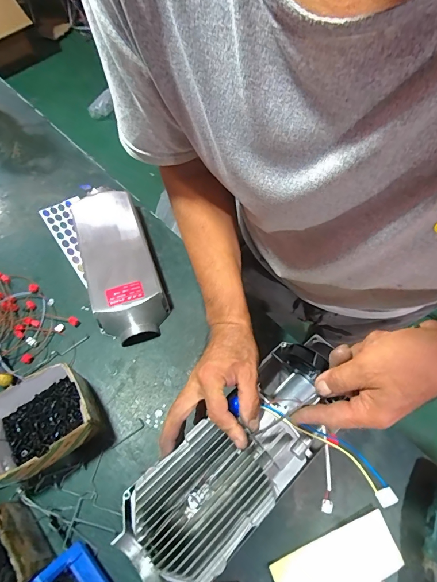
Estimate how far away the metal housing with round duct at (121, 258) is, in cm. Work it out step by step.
Edge pixels: (91, 194), (143, 340)
True size ≈ 32.2 cm
Size in the image = √((143 - 91)² + (340 - 194)²) = 155 px
Focal length ≈ 330 px
Depth = focal length × true size / size in the image = 330 × 32.2 / 155 = 68.6 cm
